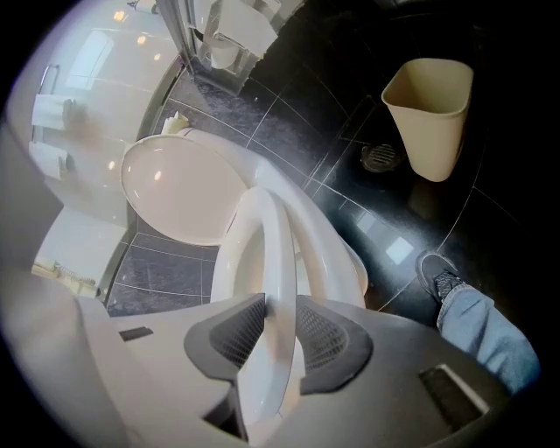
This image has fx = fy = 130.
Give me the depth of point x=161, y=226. 15.2 inches
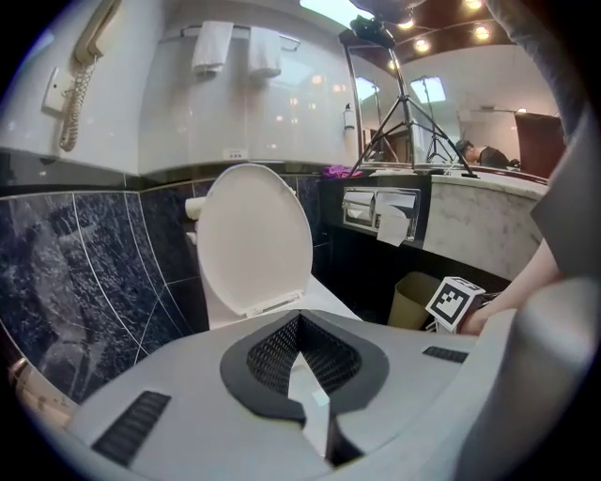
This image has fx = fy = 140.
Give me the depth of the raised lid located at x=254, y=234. 16.4 inches
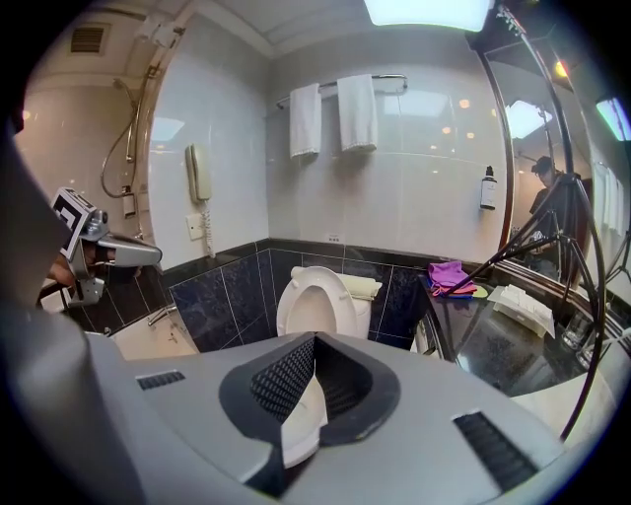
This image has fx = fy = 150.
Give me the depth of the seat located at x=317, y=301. 23.0 inches
